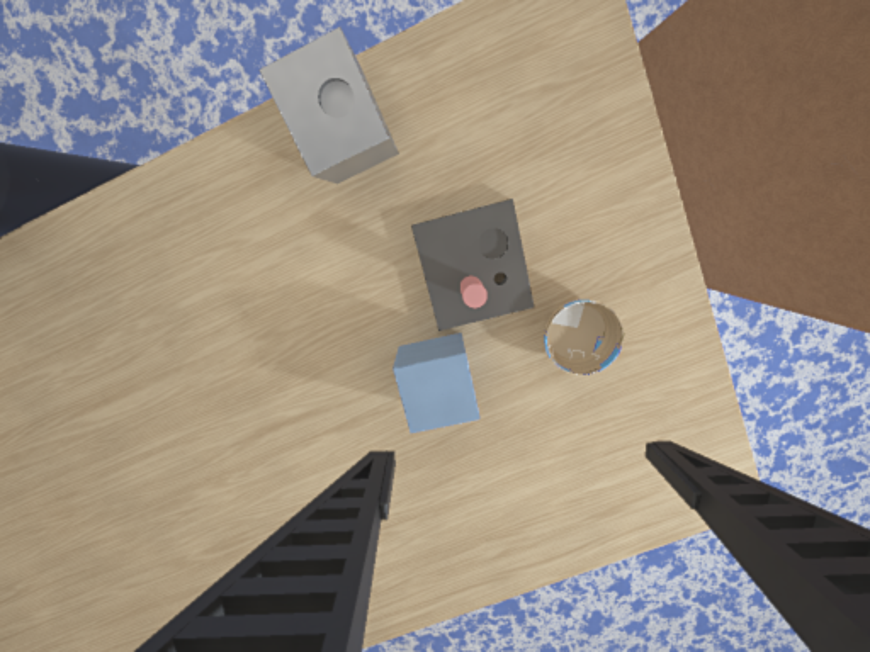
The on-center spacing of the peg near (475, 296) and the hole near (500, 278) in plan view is 2.6 centimetres.
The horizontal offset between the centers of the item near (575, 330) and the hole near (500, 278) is 8.7 centimetres.
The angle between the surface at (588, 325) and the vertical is 90 degrees.
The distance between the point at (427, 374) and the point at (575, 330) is 14.4 centimetres.
